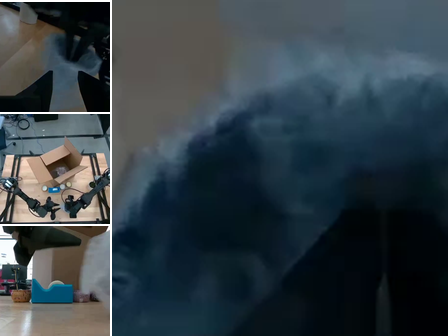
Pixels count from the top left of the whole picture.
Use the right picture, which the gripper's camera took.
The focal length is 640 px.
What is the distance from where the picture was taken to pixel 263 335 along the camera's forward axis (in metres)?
0.06

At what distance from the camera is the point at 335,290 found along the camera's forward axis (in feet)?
0.24

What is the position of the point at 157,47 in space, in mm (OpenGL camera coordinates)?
(-38, 37, -197)

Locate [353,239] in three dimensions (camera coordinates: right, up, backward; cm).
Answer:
(1.0, -1.0, -8.8)

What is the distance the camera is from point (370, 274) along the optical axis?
79 millimetres

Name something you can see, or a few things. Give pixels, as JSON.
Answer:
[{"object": "wrap", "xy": [372, 163]}]

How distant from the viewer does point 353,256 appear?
82 millimetres

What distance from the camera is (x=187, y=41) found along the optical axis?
0.20 meters

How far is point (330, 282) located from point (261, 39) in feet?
0.42

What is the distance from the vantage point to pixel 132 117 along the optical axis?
0.20 metres

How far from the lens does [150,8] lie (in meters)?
0.20

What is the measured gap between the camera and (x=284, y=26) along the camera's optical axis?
0.625 ft
